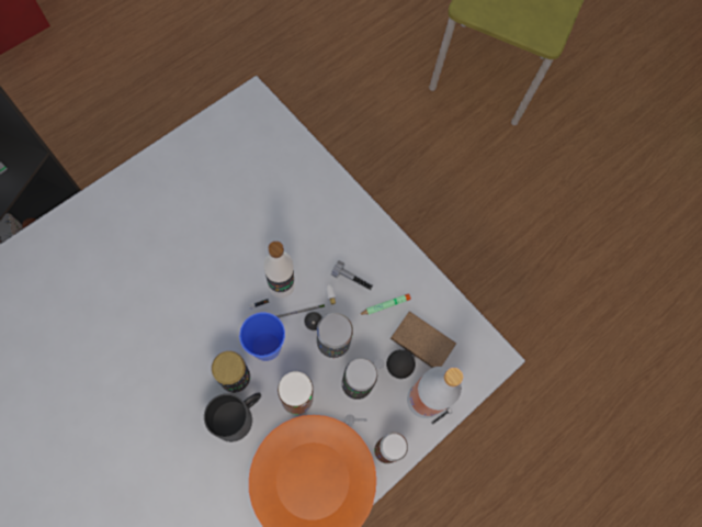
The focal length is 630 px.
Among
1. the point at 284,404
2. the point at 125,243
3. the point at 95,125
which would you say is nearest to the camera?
the point at 284,404

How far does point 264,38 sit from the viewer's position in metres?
2.74

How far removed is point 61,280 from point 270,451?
1.958 feet

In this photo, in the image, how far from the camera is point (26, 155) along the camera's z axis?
5.926ft

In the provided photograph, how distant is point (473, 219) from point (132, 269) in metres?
1.49

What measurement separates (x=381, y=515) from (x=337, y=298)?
1.05m

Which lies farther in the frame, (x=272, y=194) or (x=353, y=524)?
(x=272, y=194)

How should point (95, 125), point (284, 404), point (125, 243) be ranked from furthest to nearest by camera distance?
point (95, 125) > point (125, 243) > point (284, 404)

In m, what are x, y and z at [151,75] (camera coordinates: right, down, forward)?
(-0.840, -0.794, 2.640)

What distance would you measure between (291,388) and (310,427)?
0.15 meters

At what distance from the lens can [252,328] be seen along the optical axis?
4.301ft

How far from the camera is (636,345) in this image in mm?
2361

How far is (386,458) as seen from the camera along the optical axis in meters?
1.17

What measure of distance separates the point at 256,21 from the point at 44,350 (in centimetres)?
192.2

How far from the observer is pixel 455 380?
3.456 ft

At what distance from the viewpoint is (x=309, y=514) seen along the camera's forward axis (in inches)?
49.02

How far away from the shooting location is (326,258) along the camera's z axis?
1.44 m

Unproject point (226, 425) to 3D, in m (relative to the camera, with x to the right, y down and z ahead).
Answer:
(-0.257, 0.335, 1.294)

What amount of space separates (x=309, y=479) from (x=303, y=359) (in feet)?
0.81

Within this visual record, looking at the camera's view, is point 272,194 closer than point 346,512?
No

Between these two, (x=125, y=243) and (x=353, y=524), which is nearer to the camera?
(x=353, y=524)

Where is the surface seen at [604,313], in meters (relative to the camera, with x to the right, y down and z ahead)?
(0.973, 0.191, 2.397)

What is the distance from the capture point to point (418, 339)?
1.36 metres
